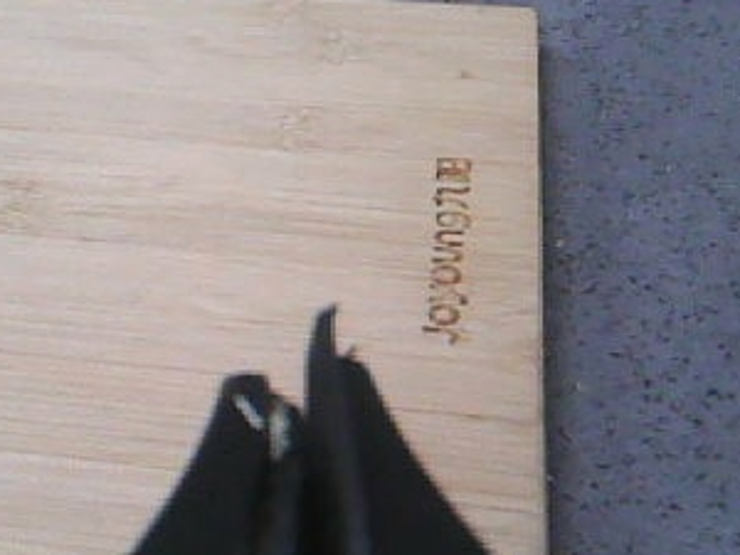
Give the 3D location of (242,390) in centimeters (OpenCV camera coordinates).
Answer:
(-1.1, 1.0, 11.0)

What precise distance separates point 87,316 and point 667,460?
5.55 inches

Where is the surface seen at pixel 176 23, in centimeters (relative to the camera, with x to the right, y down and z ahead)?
(-6.4, -8.4, 39.5)

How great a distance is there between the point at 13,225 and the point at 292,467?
0.801 feet

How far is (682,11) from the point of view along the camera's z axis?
0.438 m

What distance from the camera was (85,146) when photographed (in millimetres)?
346

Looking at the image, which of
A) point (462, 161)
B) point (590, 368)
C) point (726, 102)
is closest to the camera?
point (590, 368)

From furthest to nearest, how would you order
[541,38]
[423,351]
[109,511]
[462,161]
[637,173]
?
1. [541,38]
2. [637,173]
3. [462,161]
4. [423,351]
5. [109,511]

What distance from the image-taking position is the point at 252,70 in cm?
37.7

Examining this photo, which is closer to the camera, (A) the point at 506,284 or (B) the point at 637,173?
(A) the point at 506,284

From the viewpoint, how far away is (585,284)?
0.335 m

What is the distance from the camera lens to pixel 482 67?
379 millimetres

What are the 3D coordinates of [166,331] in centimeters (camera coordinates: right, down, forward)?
(-4.9, 1.3, 29.5)

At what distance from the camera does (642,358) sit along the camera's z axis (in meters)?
0.316

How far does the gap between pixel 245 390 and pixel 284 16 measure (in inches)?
12.02

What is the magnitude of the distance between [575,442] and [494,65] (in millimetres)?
133

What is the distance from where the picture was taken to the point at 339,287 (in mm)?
307

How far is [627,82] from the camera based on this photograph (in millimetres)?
405

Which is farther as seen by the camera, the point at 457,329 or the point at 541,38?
the point at 541,38

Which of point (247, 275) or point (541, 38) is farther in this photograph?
point (541, 38)

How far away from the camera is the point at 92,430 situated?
0.898 feet

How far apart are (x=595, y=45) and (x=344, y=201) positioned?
0.449 feet
